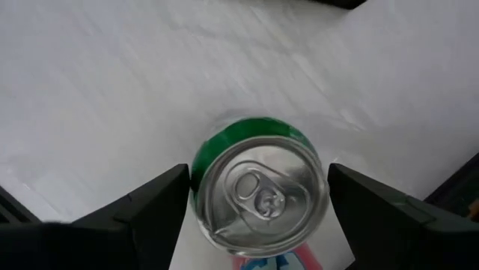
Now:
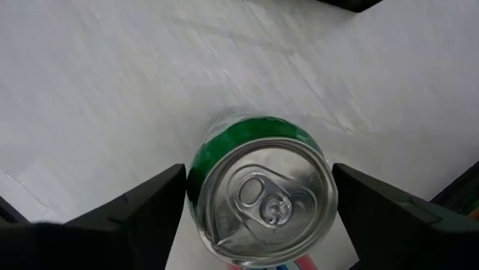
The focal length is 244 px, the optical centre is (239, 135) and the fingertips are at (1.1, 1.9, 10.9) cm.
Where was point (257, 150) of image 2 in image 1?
[253, 148]
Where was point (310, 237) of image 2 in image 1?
[303, 230]
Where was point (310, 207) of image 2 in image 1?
[302, 201]
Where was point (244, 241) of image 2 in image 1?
[240, 232]
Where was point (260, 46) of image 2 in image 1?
[260, 48]
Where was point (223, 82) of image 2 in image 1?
[225, 84]
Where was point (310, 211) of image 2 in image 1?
[302, 205]
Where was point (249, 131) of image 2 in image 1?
[245, 130]
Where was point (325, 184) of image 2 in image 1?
[316, 180]
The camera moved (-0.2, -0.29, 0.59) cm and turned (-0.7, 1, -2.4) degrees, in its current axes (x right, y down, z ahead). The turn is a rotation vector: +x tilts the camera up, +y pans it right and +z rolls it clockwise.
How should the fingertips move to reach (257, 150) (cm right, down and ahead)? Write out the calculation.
Same point in image 1: (253, 148)
Lens distortion: small
Without the rotation = (253, 148) rotated by (0.7, -1, 2.4) degrees = (248, 145)
Disparity in x = 248 - 257 = -9 px, too small to triangulate
Estimated depth ~ 9.7 cm
Right of the camera = (x - centre x) * depth / focal length = (257 - 239) * 9.7 / 244 = 0.7 cm
Down from the camera = (y - centre y) * depth / focal length = (150 - 135) * 9.7 / 244 = 0.6 cm
Offset = (right, down, depth) - fingertips = (0.7, 0.6, 9.7) - (1.1, 1.9, 10.9) = (-0.4, -1.3, -1.2) cm
Between the fingers? maybe
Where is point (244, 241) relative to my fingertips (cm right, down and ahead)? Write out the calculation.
Same point in image 1: (240, 232)
Lens distortion: small
Without the rotation = (240, 232) rotated by (0.7, -1, 2.4) degrees = (232, 228)
Disparity in y = 228 - 241 = -13 px
Pixels from centre = 228 - 135 = 93 px
Depth = (focal length * move down - pixels from centre * move ahead) / disparity = (244 * (-0.29) - 93 * 0.59) / (-13) = (-70.76 - 54.87) / (-13) = -125.63 / (-13) = 9.7 cm
Right of the camera = (x - centre x) * depth / focal length = (244 - 239) * 9.7 / 244 = 0.2 cm
Down from the camera = (y - centre y) * depth / focal length = (241 - 135) * 9.7 / 244 = 4.2 cm
Offset = (right, down, depth) - fingertips = (0.2, 4.2, 9.7) - (1.1, 1.9, 10.9) = (-0.9, 2.3, -1.2) cm
Between the fingers? no
